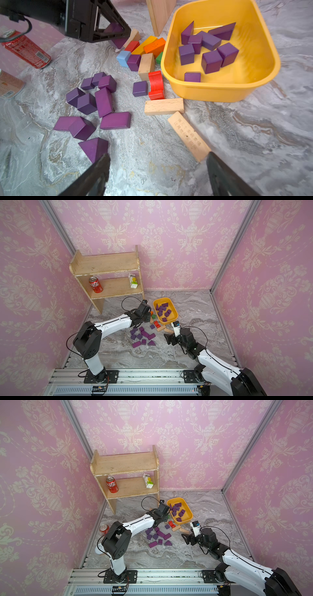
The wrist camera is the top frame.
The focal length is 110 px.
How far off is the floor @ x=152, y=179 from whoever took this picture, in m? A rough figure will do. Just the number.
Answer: 0.17
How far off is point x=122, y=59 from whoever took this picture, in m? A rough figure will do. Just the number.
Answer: 0.29
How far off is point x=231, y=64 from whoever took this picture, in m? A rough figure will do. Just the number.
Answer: 0.23
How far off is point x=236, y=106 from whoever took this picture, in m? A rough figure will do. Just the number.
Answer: 0.19
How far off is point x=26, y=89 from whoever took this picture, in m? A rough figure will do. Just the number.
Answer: 0.38
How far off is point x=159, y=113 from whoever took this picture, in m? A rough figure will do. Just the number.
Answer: 0.21
